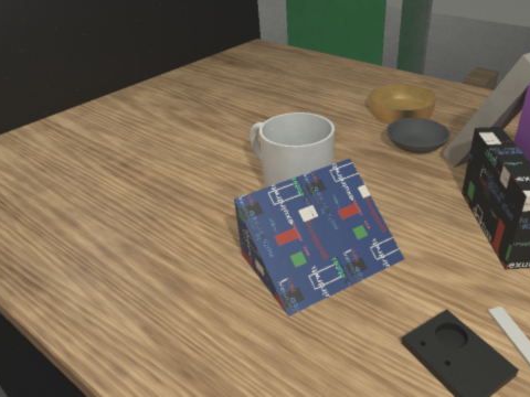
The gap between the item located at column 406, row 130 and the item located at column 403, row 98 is 1.7 cm.
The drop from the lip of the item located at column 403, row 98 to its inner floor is 2.4 cm.
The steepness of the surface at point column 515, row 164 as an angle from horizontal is 0 deg.
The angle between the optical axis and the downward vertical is 55 deg.
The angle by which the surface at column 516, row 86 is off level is 89 deg.
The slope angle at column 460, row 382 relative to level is 0 deg.
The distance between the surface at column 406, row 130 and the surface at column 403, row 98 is 12.8 cm.
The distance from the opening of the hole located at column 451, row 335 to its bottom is 0.8 cm.
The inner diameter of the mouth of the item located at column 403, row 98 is 10.0 cm.
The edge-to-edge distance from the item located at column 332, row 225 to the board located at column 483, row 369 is 7.6 cm.
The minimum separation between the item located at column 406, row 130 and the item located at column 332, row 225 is 14.2 cm.
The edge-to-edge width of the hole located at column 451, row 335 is 2.7 cm.
